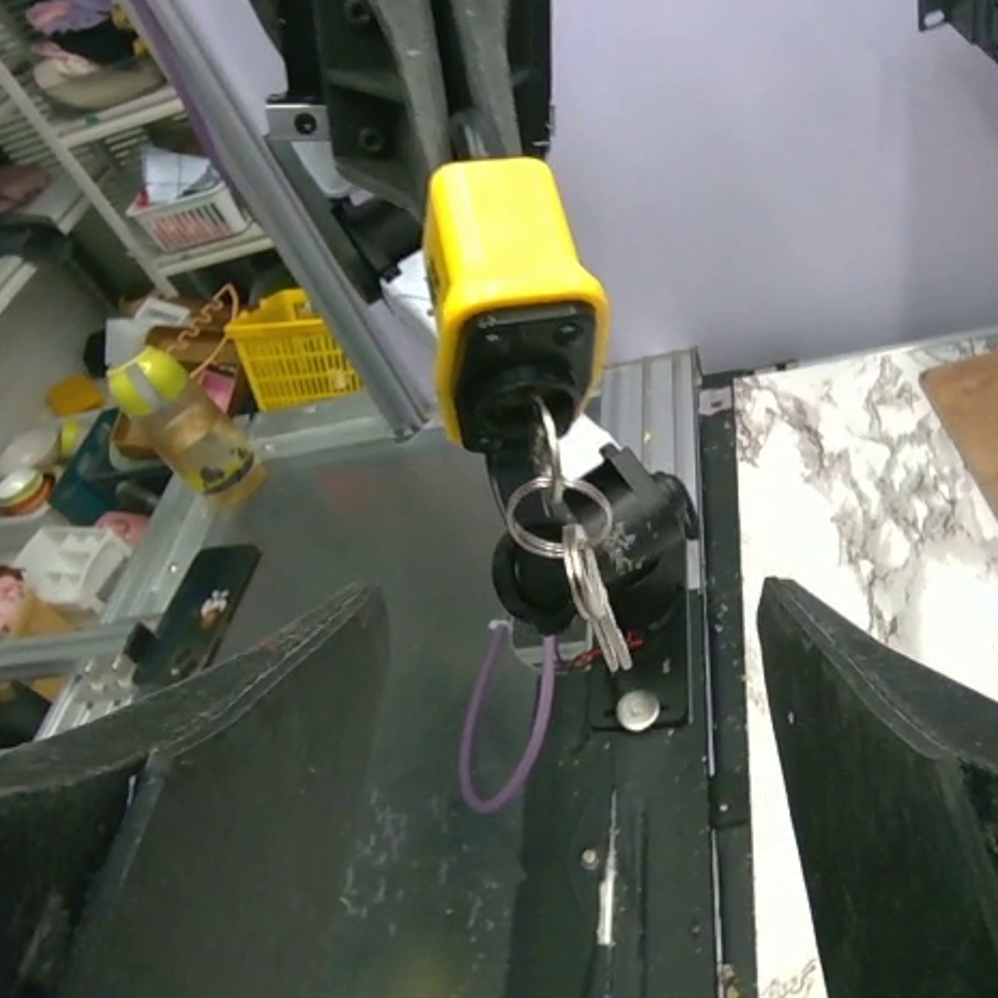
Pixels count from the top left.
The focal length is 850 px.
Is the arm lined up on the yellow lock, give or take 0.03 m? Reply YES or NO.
NO
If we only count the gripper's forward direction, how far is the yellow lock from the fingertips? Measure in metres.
0.028 m
